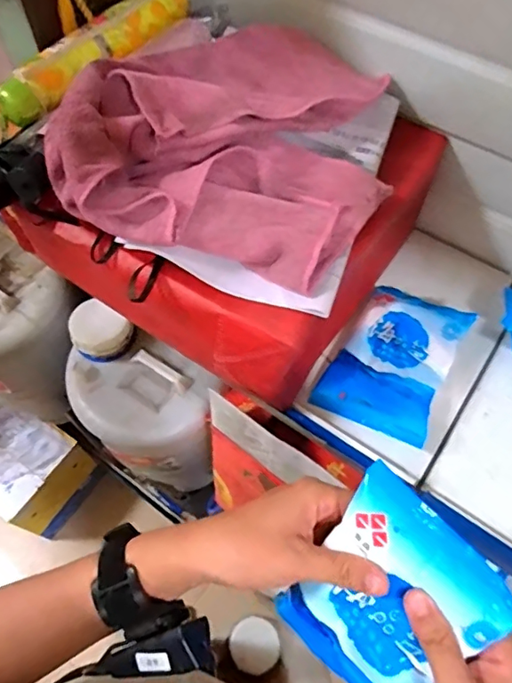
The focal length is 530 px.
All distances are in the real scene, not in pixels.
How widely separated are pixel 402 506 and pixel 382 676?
10.6cm

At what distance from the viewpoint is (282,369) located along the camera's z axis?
0.464 meters

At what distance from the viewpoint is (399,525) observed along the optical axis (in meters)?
0.324

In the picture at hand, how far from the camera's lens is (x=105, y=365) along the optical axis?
33.59 inches

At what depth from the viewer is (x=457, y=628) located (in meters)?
0.305

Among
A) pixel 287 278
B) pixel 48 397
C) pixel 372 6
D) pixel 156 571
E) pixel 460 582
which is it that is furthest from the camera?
pixel 48 397

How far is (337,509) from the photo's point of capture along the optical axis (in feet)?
1.179

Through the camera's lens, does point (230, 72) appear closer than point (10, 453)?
Yes

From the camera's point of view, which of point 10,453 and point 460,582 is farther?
point 10,453

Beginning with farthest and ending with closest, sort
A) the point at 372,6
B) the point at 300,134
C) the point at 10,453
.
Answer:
the point at 10,453 > the point at 372,6 > the point at 300,134

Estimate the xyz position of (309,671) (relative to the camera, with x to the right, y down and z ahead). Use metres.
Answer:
(0.100, 0.612, 0.982)

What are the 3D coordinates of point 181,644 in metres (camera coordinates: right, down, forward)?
(-0.049, 0.200, 0.351)

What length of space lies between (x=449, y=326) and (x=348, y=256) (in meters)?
0.173

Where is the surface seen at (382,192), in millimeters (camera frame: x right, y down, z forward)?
(117, -137, 488)

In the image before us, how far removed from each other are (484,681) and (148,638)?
21.1 cm

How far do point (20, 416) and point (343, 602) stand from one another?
1.168 metres

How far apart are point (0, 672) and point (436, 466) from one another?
1.341 feet

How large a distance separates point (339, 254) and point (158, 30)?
0.317 meters

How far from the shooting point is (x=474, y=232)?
63.1cm

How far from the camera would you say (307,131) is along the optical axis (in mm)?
514

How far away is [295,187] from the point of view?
0.478 meters

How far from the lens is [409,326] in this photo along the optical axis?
1.888 feet

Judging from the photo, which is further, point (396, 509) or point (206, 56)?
point (206, 56)
